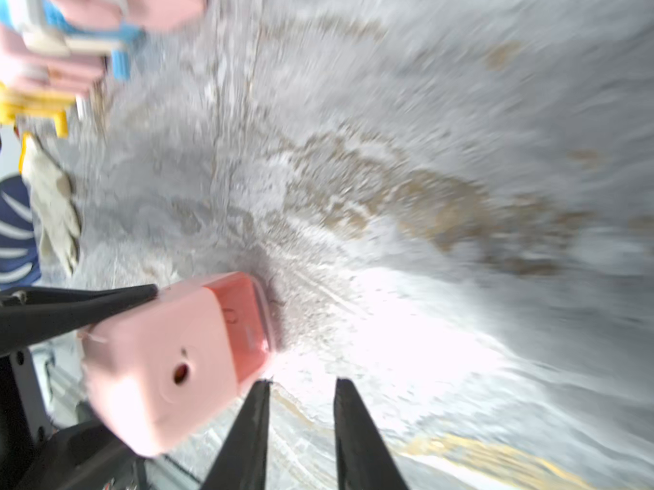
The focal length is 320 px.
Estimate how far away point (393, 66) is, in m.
0.130
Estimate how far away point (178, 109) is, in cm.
23.3
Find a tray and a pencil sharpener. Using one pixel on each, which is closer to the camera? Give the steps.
Tray: pixel (244, 320), depth ≈ 17.8 cm
Pencil sharpener: pixel (162, 372), depth ≈ 13.9 cm
Compare the depths: 13.9 < 17.8
Closer: pencil sharpener
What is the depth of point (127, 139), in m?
0.291
